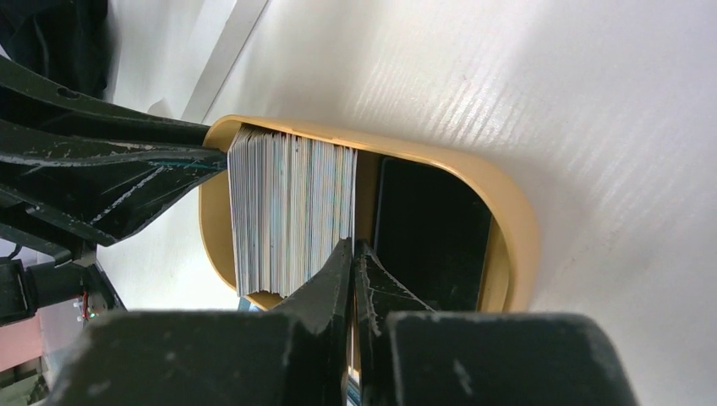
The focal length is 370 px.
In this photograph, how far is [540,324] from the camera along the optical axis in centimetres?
3.3

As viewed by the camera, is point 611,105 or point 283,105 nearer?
point 611,105

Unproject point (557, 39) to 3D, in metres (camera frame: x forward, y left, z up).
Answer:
(0.134, -0.074, 0.061)

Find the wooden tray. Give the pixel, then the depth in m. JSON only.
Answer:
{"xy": [510, 211], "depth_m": 0.120}

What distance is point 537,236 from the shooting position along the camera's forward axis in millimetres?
145

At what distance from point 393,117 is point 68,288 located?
0.579 meters

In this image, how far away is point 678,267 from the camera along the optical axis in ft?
0.399

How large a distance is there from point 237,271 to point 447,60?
0.151 m

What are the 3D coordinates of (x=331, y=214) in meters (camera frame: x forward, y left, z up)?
(0.162, 0.011, -0.004)

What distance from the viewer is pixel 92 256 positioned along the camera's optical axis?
20.4 centimetres

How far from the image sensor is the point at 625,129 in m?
0.125

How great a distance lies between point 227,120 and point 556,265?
0.571 feet

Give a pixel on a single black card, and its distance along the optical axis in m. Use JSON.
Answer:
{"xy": [432, 233], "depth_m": 0.166}

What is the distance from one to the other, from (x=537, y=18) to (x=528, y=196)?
2.69 inches

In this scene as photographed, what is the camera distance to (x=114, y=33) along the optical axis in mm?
378

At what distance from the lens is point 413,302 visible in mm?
83

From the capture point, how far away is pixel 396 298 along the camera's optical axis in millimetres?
86

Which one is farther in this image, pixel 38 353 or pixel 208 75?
pixel 38 353
